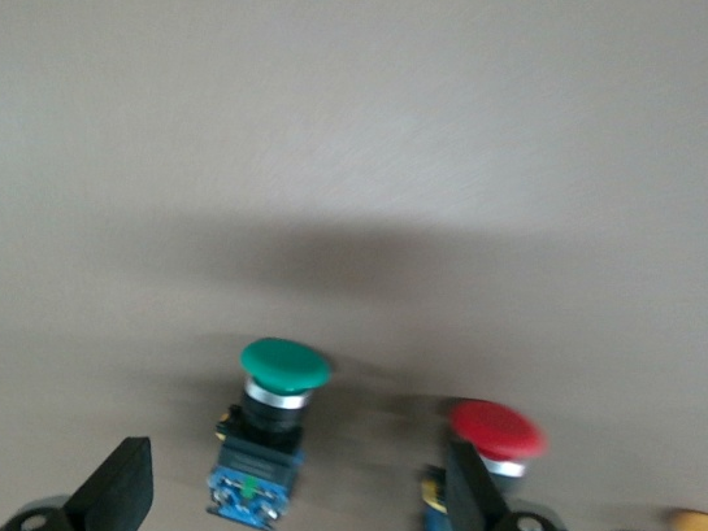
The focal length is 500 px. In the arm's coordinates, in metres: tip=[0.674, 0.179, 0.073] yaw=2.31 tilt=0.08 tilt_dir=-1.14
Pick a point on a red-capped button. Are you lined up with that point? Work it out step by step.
Red-capped button: pixel (499, 431)
Going straight down, the gripper lands at: (325, 383)
Offset right in the image: about 0.075 m
Offset up in the image: about -0.013 m
Image right, in the arm's axes = (cos(yaw), sin(yaw)) = (cos(2.31), sin(2.31)) = (-0.674, 0.739)
Image up, in the arm's axes = (-sin(yaw), cos(yaw)) = (-0.739, -0.674)
Move = offset right * image right + offset up * image up = 0.075 * (-0.674, 0.739) + (-0.013) * (-0.739, -0.674) = (-0.041, 0.064) m
Target = tip + move = (0.674, 0.179) + (-0.041, 0.064) = (0.633, 0.243) m
Distance to move = sqrt((-0.041)^2 + 0.064^2) = 0.076 m
Lined up (within 0.02 m)? 0.076 >= 0.02, so no
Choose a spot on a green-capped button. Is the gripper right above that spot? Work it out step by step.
Green-capped button: pixel (283, 366)
Going straight down, the gripper lands at: (325, 383)
Offset right in the image: about -0.016 m
Offset up in the image: about 0.014 m
Image right, in the arm's axes = (cos(yaw), sin(yaw)) = (cos(2.31), sin(2.31)) = (-0.674, 0.739)
Image up, in the arm's axes = (-sin(yaw), cos(yaw)) = (-0.739, -0.674)
Move = offset right * image right + offset up * image up = -0.016 * (-0.674, 0.739) + 0.014 * (-0.739, -0.674) = (0.000, -0.021) m
Target = tip + move = (0.674, 0.179) + (0.000, -0.021) = (0.674, 0.158) m
Distance to move = sqrt(0.000^2 + (-0.021)^2) = 0.021 m
Lined up (within 0.02 m)? 0.021 >= 0.02, so no
